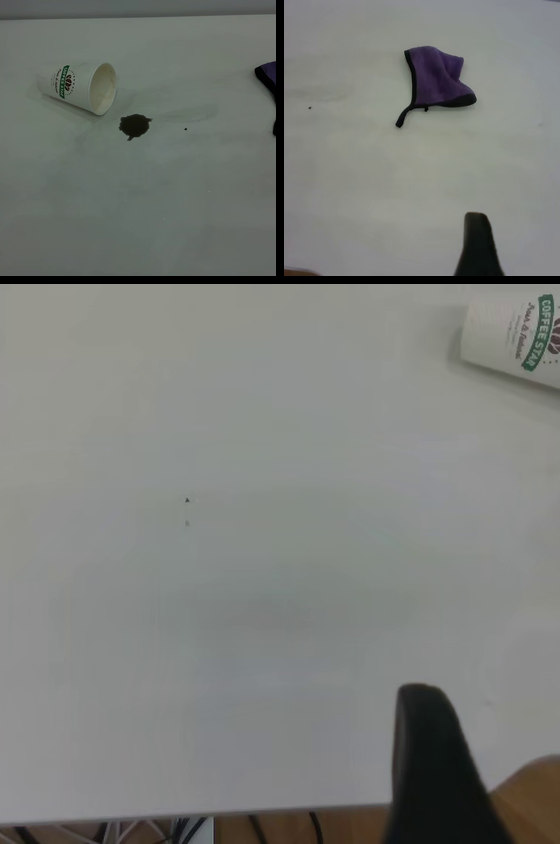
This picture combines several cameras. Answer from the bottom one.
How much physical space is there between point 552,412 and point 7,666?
1.537 feet

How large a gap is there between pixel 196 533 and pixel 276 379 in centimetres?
15.9

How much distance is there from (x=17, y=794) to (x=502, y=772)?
323 mm

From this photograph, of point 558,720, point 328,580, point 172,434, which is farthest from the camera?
point 172,434

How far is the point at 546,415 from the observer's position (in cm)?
58.9

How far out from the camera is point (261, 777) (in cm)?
48.0

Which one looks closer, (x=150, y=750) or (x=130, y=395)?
(x=150, y=750)

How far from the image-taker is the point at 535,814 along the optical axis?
4.721 ft

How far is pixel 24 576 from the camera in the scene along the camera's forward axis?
55.0 centimetres

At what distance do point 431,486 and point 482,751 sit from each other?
0.207 meters

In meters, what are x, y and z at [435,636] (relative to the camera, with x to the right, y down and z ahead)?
(0.112, 0.053, 0.515)

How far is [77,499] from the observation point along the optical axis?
577 mm

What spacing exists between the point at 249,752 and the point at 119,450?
27.2 centimetres

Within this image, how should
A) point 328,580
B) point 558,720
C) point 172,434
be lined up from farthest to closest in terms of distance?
point 172,434 → point 328,580 → point 558,720

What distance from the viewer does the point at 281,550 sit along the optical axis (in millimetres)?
550

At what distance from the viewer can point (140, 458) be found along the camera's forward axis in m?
0.590

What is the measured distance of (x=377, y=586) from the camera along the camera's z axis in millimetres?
533

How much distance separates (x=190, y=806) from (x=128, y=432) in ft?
1.006

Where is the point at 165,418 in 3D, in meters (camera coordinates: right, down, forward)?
(-0.097, -0.123, 0.606)

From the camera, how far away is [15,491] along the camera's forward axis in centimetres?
58.2

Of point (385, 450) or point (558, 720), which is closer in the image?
point (558, 720)

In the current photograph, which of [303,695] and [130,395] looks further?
[130,395]

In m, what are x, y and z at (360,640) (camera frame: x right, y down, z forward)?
(0.058, 0.056, 0.516)
